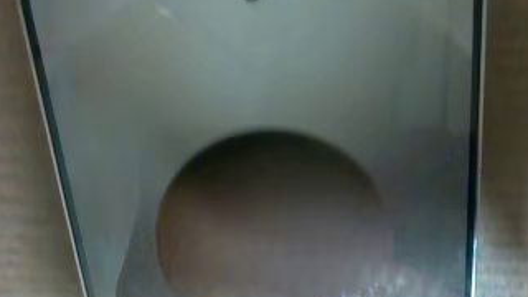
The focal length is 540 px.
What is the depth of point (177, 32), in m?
0.09
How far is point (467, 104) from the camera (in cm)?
9.9
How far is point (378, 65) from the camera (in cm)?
9.5
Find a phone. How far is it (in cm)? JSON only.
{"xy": [261, 76], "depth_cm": 9.4}
